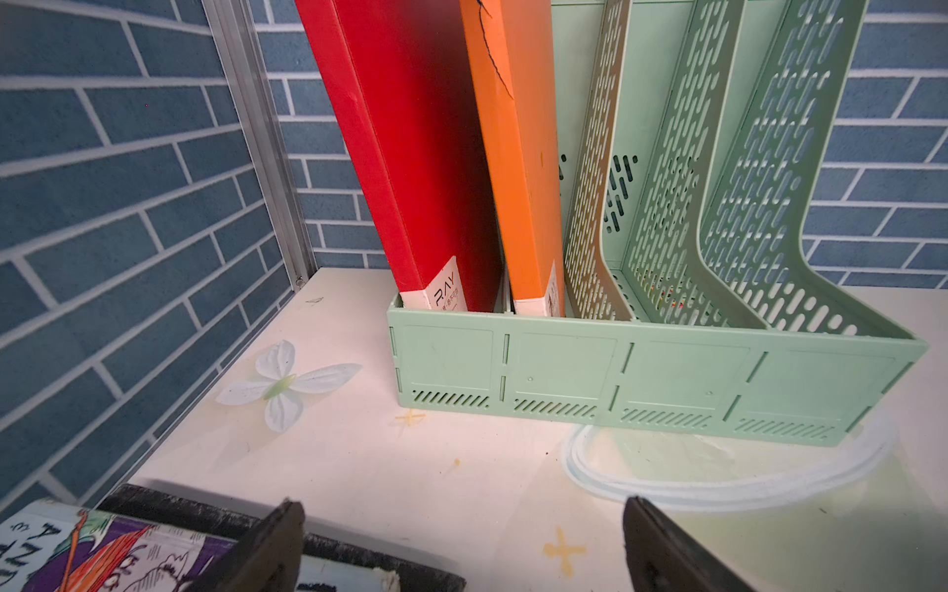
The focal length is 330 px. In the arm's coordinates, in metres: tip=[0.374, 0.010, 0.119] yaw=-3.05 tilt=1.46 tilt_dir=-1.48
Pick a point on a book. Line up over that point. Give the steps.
Book: pixel (390, 52)
Where the gripper would land: below the image
Gap right in the image ≈ -0.042 m
Gap up in the image ≈ 0.184 m
Image right, in the arm's axes = (cos(yaw), sin(yaw)) = (cos(-3.05), sin(-3.05)) = (-0.996, -0.091)
Image up, in the arm's axes = (-sin(yaw), cos(yaw)) = (0.091, -0.996)
Move = gap right × image right + gap up × image up = -0.042 × (-0.996, -0.091) + 0.184 × (0.091, -0.996) = (0.059, -0.179) m
Target = tip + move = (0.374, 0.010) + (0.059, -0.179) = (0.433, -0.169) m
Length of the move = √(0.059² + (-0.179)²) = 0.188 m
Lined up before moving (within 0.02 m)? 0.188 ≥ 0.02, so no
